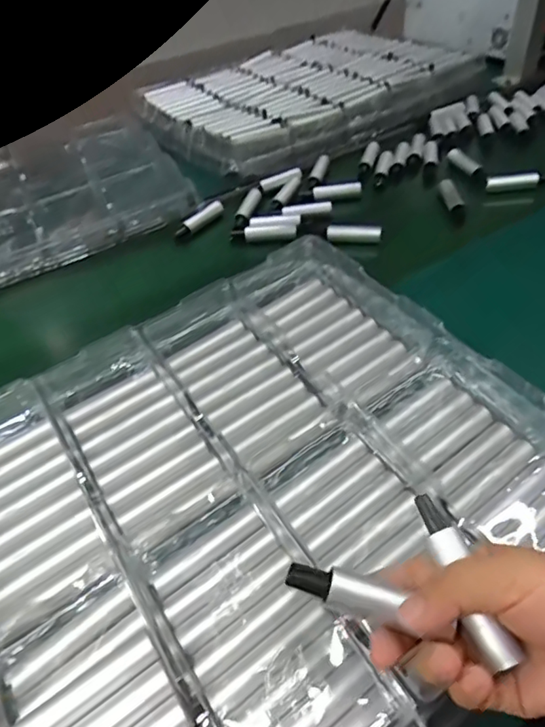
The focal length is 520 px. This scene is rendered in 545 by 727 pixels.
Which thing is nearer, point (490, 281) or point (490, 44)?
point (490, 281)

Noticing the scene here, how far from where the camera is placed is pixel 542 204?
0.69m

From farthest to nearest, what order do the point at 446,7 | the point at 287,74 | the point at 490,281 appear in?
the point at 446,7 > the point at 287,74 > the point at 490,281

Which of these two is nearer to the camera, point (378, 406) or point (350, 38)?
point (378, 406)

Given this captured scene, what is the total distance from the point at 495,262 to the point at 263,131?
0.40 m

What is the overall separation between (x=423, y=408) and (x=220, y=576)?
0.20 metres

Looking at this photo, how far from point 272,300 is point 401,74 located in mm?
555

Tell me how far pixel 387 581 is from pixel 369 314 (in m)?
0.28

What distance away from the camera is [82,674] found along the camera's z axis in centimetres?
31.5

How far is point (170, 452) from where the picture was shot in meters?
0.42

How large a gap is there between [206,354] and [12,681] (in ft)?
0.94

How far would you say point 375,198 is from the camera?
729 mm

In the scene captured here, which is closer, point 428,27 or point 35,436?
point 35,436

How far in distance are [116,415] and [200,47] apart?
1.04 meters

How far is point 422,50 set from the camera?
0.92 meters

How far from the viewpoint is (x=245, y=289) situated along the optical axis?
51.4 cm

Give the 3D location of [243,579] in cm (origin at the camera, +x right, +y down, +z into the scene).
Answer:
(-1.9, 14.2, 33.9)

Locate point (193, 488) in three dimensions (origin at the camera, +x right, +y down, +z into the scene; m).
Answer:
(-0.059, 0.093, 0.385)

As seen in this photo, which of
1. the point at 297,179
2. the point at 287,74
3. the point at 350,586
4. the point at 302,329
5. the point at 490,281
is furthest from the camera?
the point at 287,74

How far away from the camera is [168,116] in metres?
0.83

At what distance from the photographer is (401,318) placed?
17.88 inches

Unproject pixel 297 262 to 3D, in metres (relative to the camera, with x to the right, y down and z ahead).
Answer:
(0.026, -0.104, 0.538)

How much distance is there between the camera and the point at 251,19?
1.12 m
